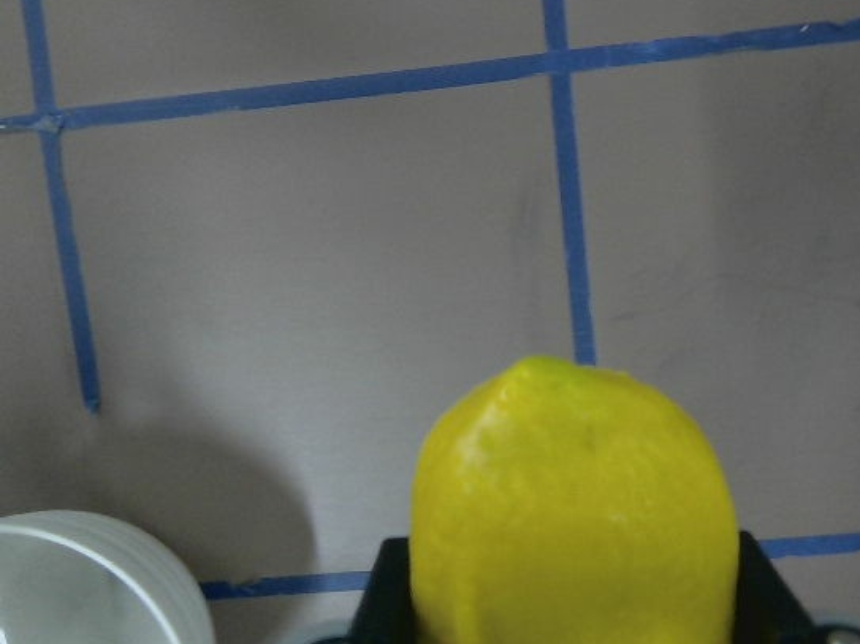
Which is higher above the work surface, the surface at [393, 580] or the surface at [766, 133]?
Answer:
the surface at [393, 580]
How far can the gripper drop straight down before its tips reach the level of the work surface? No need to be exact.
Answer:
19 cm
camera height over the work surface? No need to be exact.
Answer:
34 cm
